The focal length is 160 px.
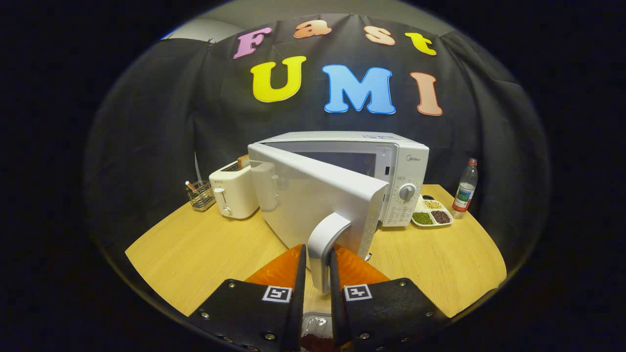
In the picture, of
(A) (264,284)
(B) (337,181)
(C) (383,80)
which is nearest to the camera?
(A) (264,284)

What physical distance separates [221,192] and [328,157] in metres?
0.32

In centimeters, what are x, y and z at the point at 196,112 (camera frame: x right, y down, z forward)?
(-75.9, -50.3, 69.6)

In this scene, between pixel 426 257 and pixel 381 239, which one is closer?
pixel 426 257

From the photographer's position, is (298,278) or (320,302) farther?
(320,302)

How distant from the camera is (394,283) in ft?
0.21

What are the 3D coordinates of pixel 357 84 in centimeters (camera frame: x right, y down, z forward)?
(18.8, -52.7, 59.9)

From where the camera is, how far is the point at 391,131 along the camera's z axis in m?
0.67

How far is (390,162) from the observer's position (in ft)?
1.00

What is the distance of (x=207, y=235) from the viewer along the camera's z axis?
0.36m

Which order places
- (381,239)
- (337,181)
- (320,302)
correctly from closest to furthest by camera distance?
(337,181) < (320,302) < (381,239)

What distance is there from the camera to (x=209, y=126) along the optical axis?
0.74 metres

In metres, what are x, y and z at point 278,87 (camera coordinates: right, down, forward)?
(-0.198, -0.545, 0.654)

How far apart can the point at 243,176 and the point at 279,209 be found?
0.752 feet

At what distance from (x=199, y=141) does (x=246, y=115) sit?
1.266 feet

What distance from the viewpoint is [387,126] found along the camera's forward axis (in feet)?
2.19

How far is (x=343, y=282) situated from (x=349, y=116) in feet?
2.44

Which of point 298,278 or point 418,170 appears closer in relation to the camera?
point 298,278

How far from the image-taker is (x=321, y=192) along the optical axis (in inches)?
5.80

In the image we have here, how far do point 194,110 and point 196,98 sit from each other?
0.304ft

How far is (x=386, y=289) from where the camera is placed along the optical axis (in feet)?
0.20

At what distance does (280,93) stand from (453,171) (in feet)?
3.33

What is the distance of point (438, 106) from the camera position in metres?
0.54
